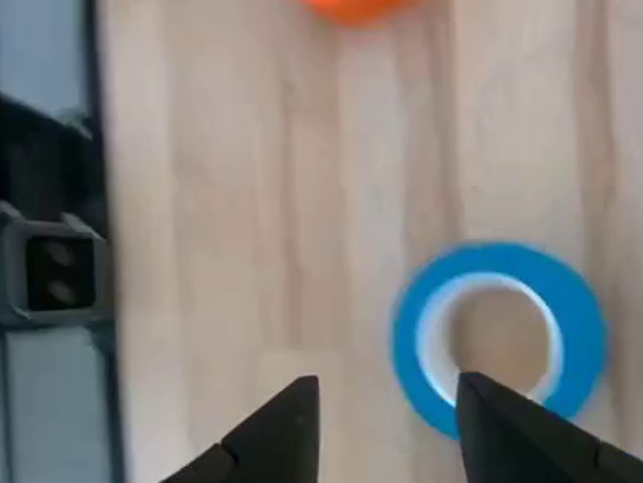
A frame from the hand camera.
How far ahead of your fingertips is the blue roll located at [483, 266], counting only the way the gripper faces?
2.3 inches
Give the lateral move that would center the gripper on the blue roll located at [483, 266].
right: 1.3 inches
